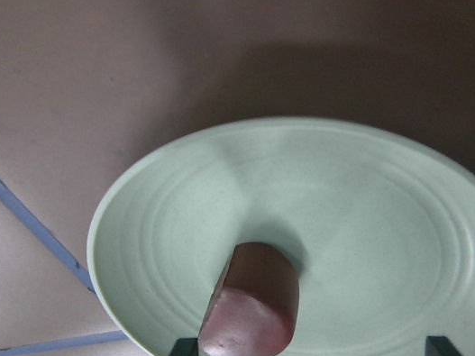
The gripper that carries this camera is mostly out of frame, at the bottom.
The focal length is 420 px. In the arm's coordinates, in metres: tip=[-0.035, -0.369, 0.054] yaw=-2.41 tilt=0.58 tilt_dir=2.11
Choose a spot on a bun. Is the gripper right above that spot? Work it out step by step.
Bun: pixel (251, 304)
Where the gripper would land: (316, 249)
Error right in the image ≈ -0.025 m
Error up in the image ≈ 0.000 m
Image right, in the arm's axes = (cos(yaw), sin(yaw)) = (cos(-2.41), sin(-2.41)) = (-0.744, -0.668)
Image up, in the arm's axes = (-sin(yaw), cos(yaw)) = (0.668, -0.744)
Move = error right * image right + error up * image up = -0.025 * (-0.744, -0.668) + 0.000 * (0.668, -0.744) = (0.019, 0.017) m
New position = tip + move = (-0.035, -0.369) + (0.019, 0.017) = (-0.016, -0.352) m
Length of the move = sqrt(0.019^2 + 0.017^2) = 0.025 m
Lined up (within 0.02 m)? 0.025 >= 0.02, so no
